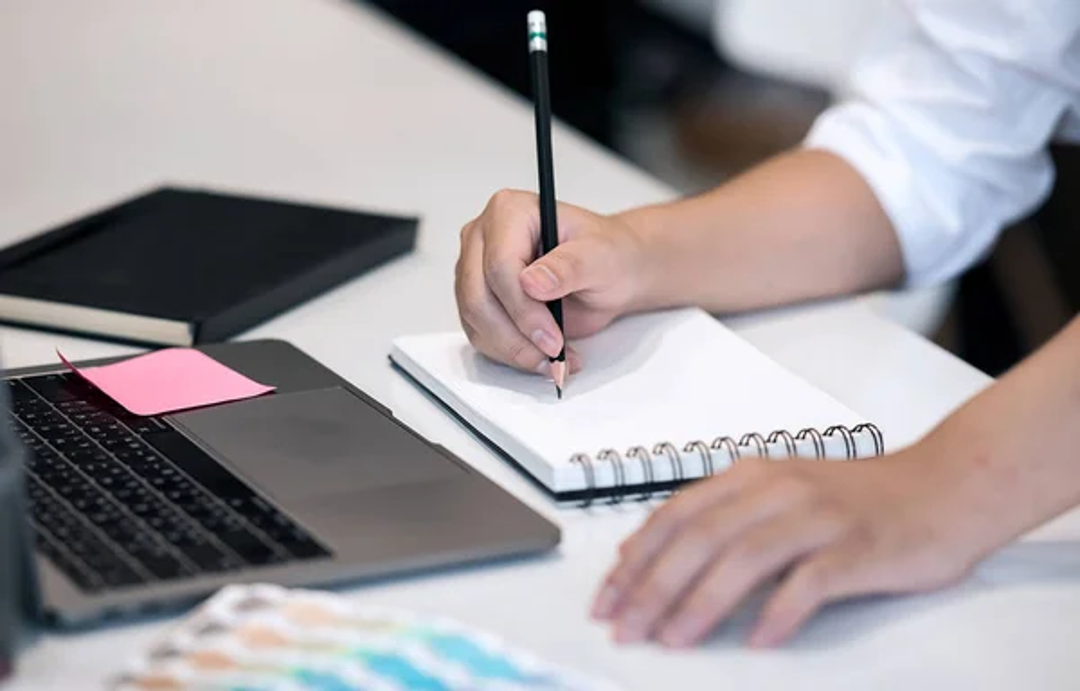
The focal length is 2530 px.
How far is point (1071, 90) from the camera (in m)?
1.312
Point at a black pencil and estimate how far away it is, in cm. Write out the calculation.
Location: (544, 171)
Opposite edges: (537, 9), (558, 394)
Span in pixels = sqrt((558 - 537)**2 + (394 - 9)**2) = 386 px
Physical span ~ 16.3 cm
Distance from the camera = focal length * physical span / span in pixels = 2530 * 16.3 / 386 = 106.8 cm
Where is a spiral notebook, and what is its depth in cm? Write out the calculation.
Location: (639, 407)
Opposite edges: (391, 360), (881, 432)
Span in pixels = sqrt((881 - 391)**2 + (432 - 360)**2) = 495 px
Physical span ~ 20.4 cm
Distance from the camera = focal length * physical span / span in pixels = 2530 * 20.4 / 495 = 104.3 cm
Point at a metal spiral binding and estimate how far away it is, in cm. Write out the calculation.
Location: (708, 456)
Opposite edges: (585, 474), (881, 434)
Span in pixels = sqrt((881 - 585)**2 + (474 - 434)**2) = 299 px
Physical span ~ 11.6 cm
Distance from the camera = focal length * physical span / span in pixels = 2530 * 11.6 / 299 = 98.2 cm
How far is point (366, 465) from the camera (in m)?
0.992
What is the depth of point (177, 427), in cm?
101.5
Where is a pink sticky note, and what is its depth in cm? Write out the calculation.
Location: (168, 382)
Opposite edges: (60, 358), (272, 387)
Span in pixels = sqrt((272 - 60)**2 + (387 - 358)**2) = 214 px
Physical span ~ 9.0 cm
Distance from the camera = focal length * physical span / span in pixels = 2530 * 9.0 / 214 = 106.4 cm
